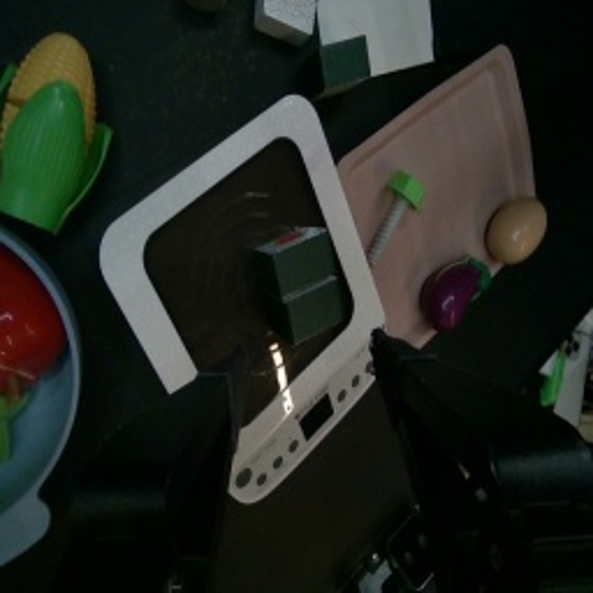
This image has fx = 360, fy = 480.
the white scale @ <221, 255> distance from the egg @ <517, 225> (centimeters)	27.0
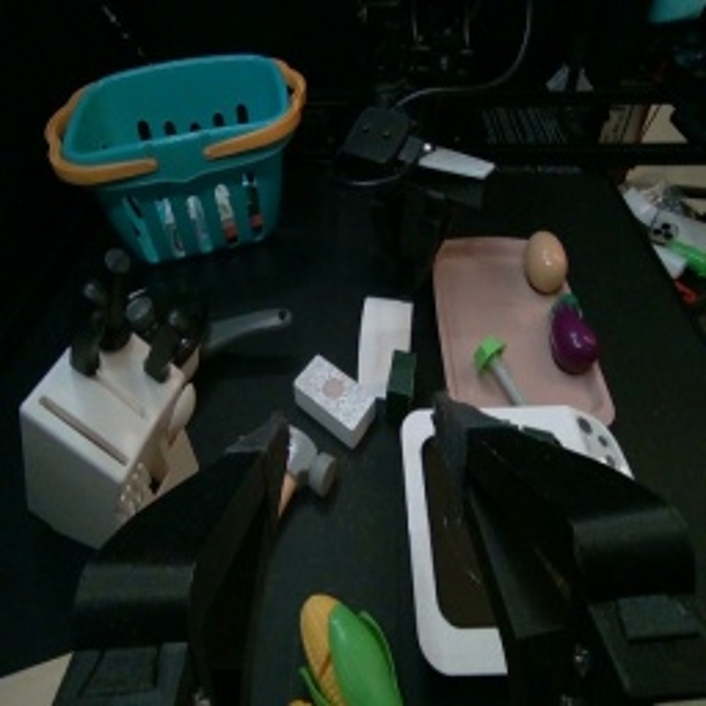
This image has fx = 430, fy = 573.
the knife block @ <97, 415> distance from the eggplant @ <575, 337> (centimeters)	38.2
